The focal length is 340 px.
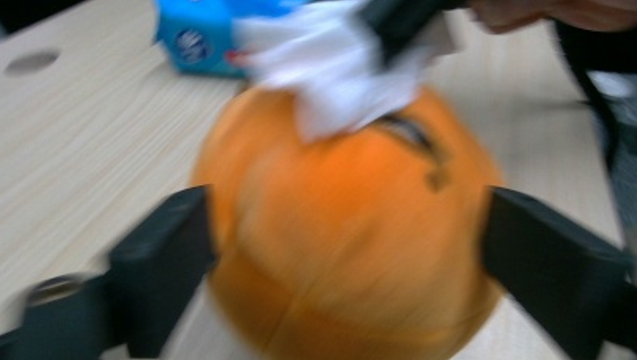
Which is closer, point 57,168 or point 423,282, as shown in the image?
point 423,282

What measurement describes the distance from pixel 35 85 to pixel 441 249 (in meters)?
0.399

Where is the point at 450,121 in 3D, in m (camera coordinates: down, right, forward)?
(-0.020, 0.045, 0.115)

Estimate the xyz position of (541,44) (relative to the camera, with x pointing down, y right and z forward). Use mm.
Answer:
(-131, 217, 330)

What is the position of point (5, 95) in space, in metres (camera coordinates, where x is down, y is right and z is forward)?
(-0.079, -0.292, 0.315)

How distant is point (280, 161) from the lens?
0.095 metres

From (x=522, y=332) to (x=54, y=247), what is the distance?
252 mm

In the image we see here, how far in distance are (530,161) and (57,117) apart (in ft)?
1.213

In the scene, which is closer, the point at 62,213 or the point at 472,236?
the point at 472,236

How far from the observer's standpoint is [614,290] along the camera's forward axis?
0.192ft

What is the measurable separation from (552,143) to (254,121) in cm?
22.9

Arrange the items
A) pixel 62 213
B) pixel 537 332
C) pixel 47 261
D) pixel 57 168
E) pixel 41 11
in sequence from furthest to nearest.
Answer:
pixel 41 11 → pixel 57 168 → pixel 62 213 → pixel 47 261 → pixel 537 332

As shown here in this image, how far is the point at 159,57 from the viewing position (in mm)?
349

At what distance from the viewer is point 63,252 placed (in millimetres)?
194

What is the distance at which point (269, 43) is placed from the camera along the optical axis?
100 mm

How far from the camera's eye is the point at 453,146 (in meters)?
0.107

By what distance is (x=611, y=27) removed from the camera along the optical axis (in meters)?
0.174

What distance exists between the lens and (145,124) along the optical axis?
10.71 inches

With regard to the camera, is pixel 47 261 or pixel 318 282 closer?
pixel 318 282

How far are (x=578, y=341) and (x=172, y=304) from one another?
3.01 inches

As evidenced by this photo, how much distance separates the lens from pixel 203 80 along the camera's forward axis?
0.312 metres

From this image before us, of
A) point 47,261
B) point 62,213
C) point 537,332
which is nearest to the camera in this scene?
point 537,332

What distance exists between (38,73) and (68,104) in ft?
0.283
